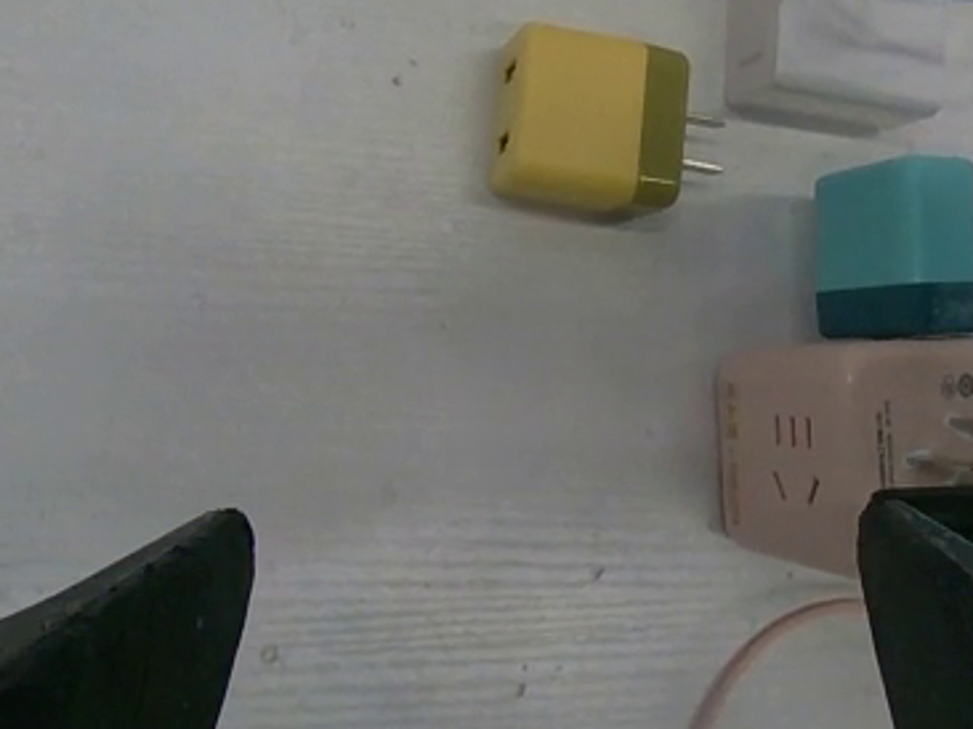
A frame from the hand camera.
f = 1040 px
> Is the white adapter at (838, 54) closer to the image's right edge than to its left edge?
Yes.
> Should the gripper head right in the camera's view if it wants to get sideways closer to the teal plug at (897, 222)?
Yes.
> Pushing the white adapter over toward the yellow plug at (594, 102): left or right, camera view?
Left.
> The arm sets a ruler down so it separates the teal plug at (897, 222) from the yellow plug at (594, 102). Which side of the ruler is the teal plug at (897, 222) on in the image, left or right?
Right.
